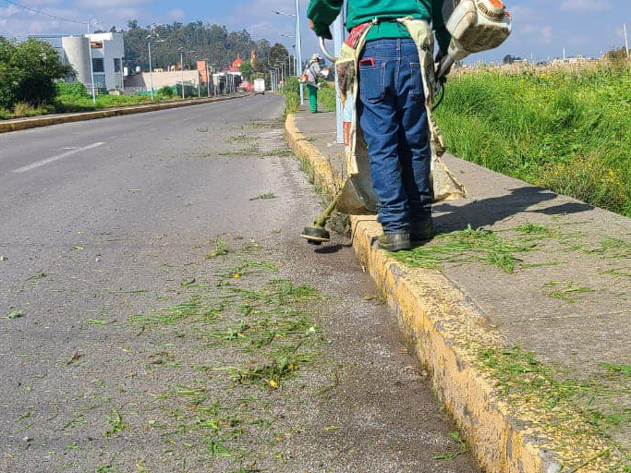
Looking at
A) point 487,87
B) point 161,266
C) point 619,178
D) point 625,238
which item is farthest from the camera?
point 487,87

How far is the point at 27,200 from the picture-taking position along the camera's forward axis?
7.49m

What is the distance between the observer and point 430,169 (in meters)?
4.17

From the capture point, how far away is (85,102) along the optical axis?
45.9m

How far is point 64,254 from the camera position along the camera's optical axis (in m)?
5.13

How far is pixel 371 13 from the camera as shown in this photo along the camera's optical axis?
4.02 m

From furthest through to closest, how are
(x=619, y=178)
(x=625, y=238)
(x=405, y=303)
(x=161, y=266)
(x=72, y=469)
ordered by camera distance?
(x=619, y=178), (x=161, y=266), (x=625, y=238), (x=405, y=303), (x=72, y=469)

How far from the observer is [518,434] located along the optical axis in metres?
1.97

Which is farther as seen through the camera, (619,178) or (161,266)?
(619,178)

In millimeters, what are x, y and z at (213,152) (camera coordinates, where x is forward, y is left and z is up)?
(12749, 1685, 1394)

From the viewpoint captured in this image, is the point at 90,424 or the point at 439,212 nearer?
the point at 90,424

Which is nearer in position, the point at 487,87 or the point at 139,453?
the point at 139,453

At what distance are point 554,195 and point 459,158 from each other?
10.5 feet

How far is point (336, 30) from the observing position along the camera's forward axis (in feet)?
49.0

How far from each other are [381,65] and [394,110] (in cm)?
24

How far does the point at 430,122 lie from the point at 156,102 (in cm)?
5688

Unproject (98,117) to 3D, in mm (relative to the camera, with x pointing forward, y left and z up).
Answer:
(30179, 8558, 4694)

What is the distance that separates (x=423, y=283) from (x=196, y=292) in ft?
4.54

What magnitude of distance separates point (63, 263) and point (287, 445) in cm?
288

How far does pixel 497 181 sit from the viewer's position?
6.30m

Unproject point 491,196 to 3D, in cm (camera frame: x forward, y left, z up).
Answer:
(554, -125, 29)

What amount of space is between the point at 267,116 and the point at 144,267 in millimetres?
23305

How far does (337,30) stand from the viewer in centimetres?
1476
